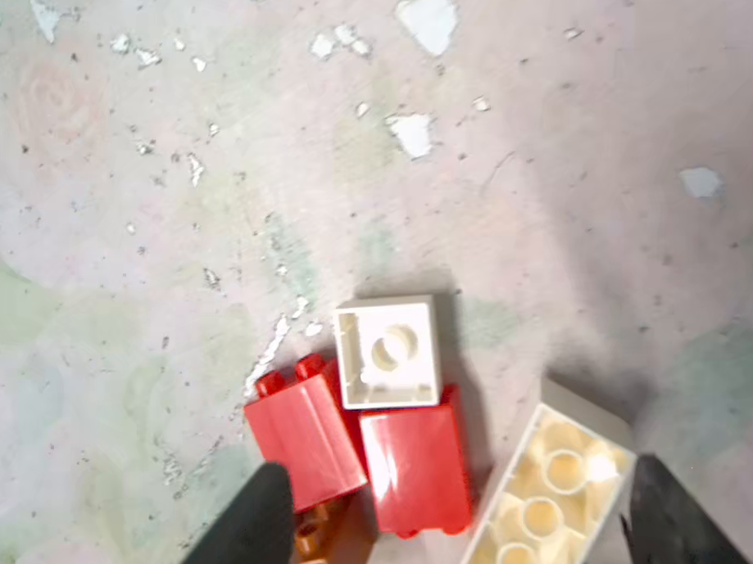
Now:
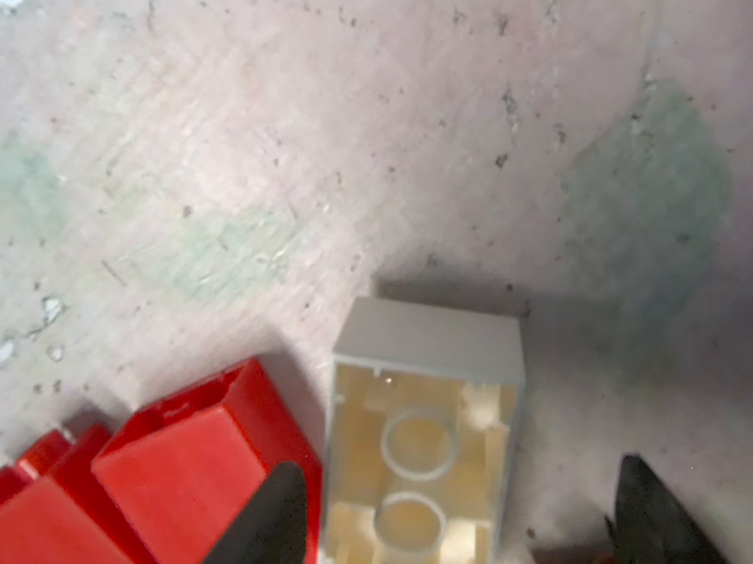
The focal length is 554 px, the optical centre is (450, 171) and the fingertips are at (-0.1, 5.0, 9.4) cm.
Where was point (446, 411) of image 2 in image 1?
[586, 456]
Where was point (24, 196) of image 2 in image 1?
[371, 250]
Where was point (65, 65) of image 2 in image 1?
[427, 194]
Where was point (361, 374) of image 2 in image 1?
[548, 418]
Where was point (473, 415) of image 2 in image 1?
[600, 467]
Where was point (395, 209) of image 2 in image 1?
[575, 333]
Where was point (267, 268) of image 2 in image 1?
[489, 339]
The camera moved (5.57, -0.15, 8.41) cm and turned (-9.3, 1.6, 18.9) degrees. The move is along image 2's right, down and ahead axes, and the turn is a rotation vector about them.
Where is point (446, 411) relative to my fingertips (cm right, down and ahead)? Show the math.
In image 1: (586, 456)
Lens distortion: small
Without the rotation = (586, 456) rotated by (9.3, -1.6, -18.9) degrees = (628, 298)
Shift in x = 628 - 446 = 182 px
Pixels from centre = 628 - 450 = 178 px
Depth = (focal length * move right - pixels from centre * move ahead) / shift = (554 * 5.57 - 178 * 8.41) / 182 = (3085.78 - 1496.98) / 182 = 1588.8 / 182 = 8.7 cm
Right of the camera ~ -0.1 cm
Down from the camera ~ 3.5 cm
Offset = (right, down, depth) - fingertips = (-0.1, 3.5, 8.7) - (-0.1, 5.0, 9.4) = (0.0, -1.5, -0.7) cm
Is that point where the fingertips would close? maybe
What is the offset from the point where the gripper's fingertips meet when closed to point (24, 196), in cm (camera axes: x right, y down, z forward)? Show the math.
In image 1: (371, 250)
Lens distortion: small
Without the rotation = (371, 250) rotated by (9.3, -1.6, -18.9) degrees = (372, 185)
Shift in x = 372 - 24 = 348 px
Pixels from centre = 372 - 450 = -78 px
Depth = (focal length * move right - pixels from centre * move ahead) / shift = (554 * 5.57 - (-78) * 8.41) / 348 = (3085.78 - (-655.98)) / 348 = 3741.76 / 348 = 10.8 cm
Right of the camera = (x - centre x) * depth / focal length = (24 - 450) * 10.8 / 554 = -8.3 cm
Down from the camera = (y - centre y) * depth / focal length = (196 - 171) * 10.8 / 554 = 0.5 cm
Offset = (right, down, depth) - fingertips = (-8.3, 0.5, 10.8) - (-0.1, 5.0, 9.4) = (-8.2, -4.5, 1.4) cm
Is that point where the fingertips would close? no
